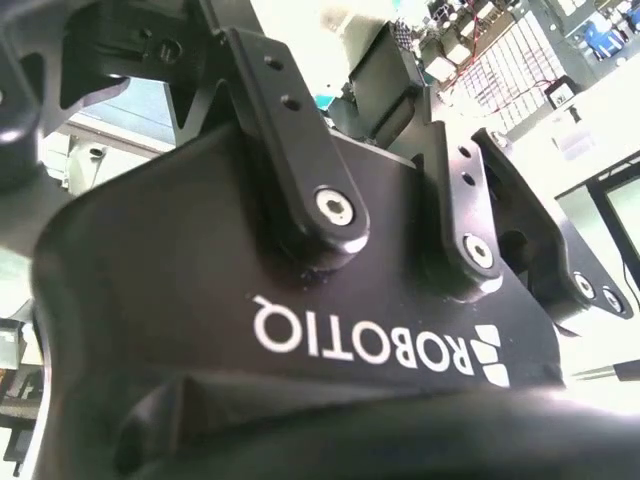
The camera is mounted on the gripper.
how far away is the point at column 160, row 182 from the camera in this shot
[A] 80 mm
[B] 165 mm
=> [A] 80 mm
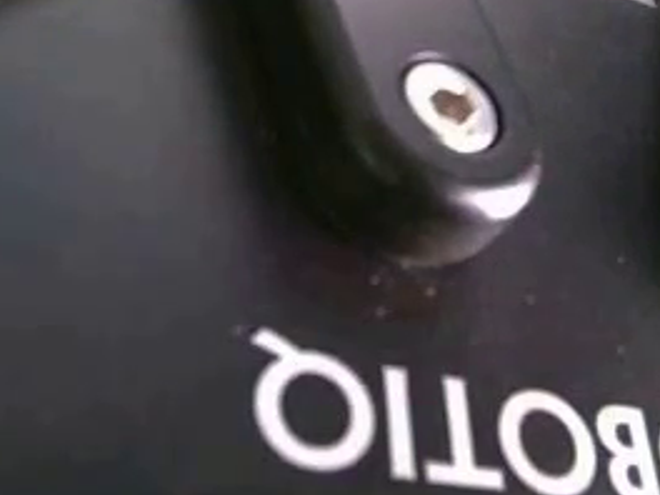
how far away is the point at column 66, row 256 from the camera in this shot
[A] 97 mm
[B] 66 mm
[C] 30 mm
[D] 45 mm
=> [B] 66 mm
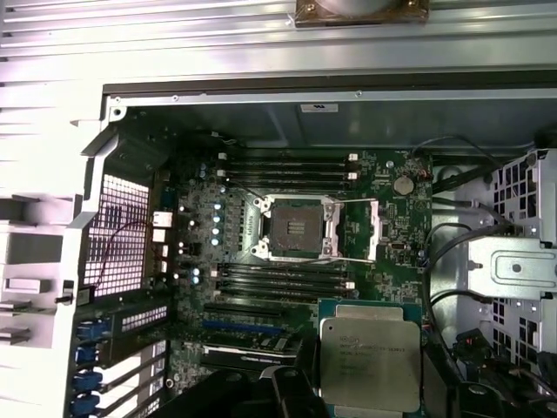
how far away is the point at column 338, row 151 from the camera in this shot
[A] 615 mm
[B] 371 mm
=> [B] 371 mm
